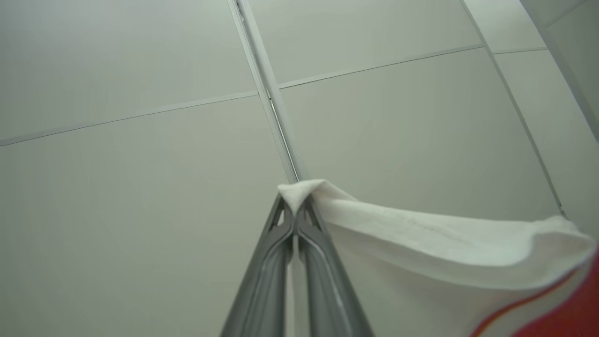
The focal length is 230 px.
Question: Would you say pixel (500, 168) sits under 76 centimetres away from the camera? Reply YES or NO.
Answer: NO

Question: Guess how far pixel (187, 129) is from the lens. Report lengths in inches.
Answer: 27.2 inches

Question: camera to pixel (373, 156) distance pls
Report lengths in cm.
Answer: 82.9 centimetres

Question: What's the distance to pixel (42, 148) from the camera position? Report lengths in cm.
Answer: 58.1 centimetres

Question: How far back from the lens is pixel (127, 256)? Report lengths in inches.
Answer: 23.1 inches

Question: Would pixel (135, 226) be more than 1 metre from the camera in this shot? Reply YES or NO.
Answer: NO

